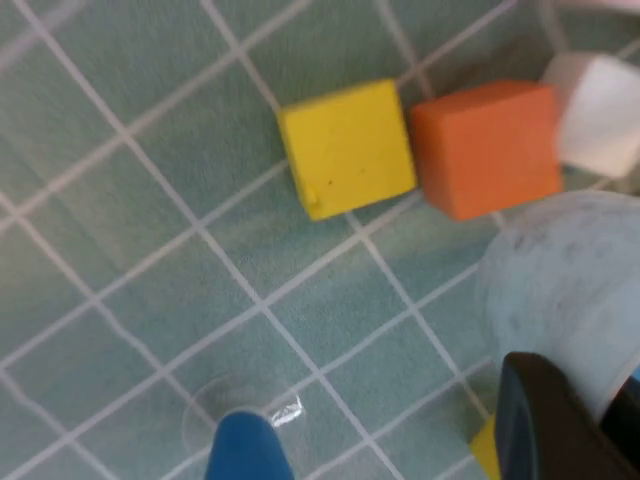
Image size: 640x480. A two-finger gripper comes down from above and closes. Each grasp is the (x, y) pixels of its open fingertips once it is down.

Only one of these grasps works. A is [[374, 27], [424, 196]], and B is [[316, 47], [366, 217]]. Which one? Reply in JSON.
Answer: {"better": "B", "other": "blocked"}

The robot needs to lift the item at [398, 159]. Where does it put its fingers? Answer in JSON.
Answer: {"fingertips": [[290, 252], [393, 14]]}

